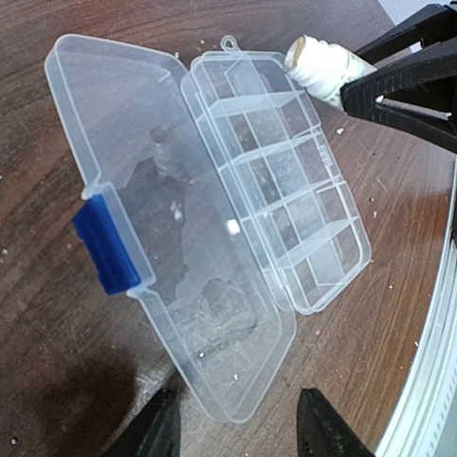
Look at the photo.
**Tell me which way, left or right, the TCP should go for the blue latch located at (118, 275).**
Left

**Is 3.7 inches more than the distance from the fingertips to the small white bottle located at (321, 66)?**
No

